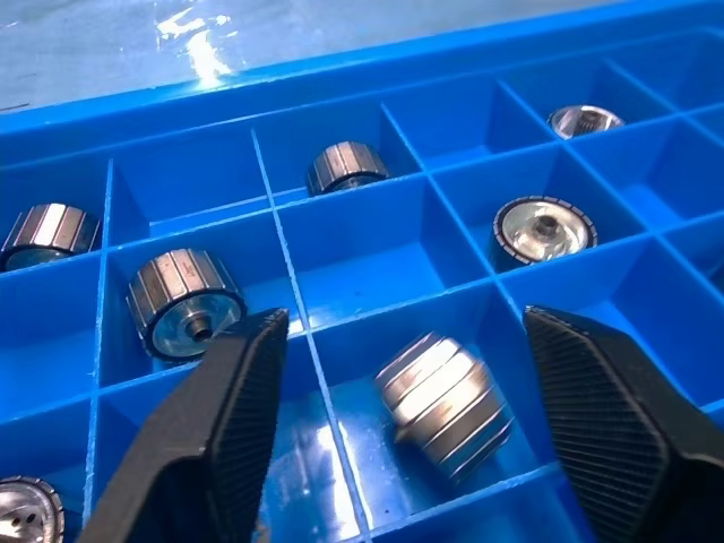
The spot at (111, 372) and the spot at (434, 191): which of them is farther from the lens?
the spot at (434, 191)
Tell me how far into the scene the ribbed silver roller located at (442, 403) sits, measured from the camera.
about 113 mm
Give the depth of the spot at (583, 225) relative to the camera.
about 156 mm
